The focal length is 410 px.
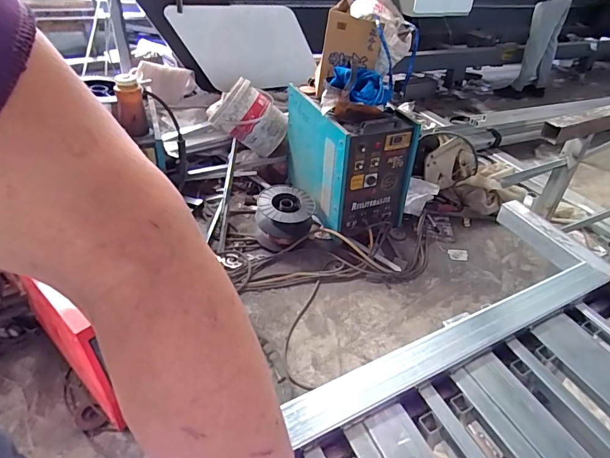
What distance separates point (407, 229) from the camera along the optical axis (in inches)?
85.75

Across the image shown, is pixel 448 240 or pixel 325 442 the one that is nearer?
pixel 325 442

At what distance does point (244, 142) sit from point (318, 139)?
47.6 centimetres

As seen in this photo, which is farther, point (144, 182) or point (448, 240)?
point (448, 240)

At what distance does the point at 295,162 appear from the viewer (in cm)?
219.9

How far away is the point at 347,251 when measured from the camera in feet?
6.225

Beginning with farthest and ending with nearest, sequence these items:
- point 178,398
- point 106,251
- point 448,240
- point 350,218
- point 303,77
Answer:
point 303,77
point 448,240
point 350,218
point 178,398
point 106,251

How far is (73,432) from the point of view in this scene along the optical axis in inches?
50.29

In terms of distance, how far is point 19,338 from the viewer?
4.883ft

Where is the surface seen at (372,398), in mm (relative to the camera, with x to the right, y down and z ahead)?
(82, 200, 510)

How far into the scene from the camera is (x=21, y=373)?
1403 millimetres

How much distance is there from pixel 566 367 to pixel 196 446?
0.543 m

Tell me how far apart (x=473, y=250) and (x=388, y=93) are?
88.8 cm

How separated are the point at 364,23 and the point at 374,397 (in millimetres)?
1442

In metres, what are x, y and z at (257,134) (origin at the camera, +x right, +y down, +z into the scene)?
(-0.240, -0.500, 2.142)

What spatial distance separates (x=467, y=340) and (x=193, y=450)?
0.447 metres

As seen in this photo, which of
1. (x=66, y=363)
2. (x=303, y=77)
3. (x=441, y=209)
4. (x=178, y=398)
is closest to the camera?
(x=178, y=398)

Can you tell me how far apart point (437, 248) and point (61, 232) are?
1977 millimetres

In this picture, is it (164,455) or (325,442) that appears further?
(325,442)

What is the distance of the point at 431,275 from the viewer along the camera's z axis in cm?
187.4

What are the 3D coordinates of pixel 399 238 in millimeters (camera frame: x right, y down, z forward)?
(480, 41, 2067)

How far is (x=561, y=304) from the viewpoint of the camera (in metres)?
0.632

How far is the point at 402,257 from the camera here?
1928mm
